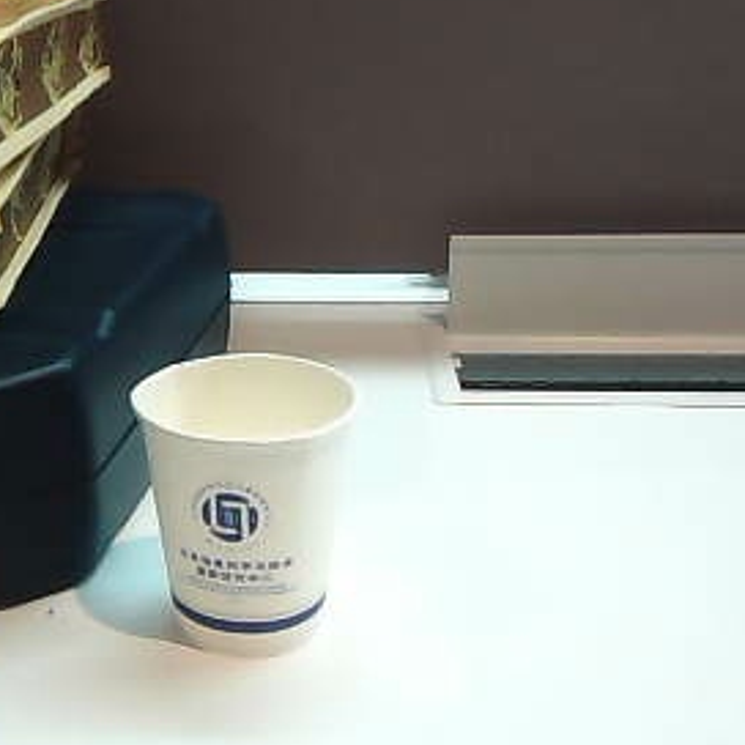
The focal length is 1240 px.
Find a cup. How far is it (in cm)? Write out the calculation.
Pixel: (234, 562)
Opposite edges: (243, 354), (243, 653)
Size in pixels = 653 - 354 = 299 px
True size ≈ 10.3 cm
Distance = focal length * true size / size in pixels = 1240 * 10.3 / 299 = 42.7 cm
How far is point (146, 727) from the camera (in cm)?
38.8
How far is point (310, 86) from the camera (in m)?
0.687
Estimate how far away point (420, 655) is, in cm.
41.9
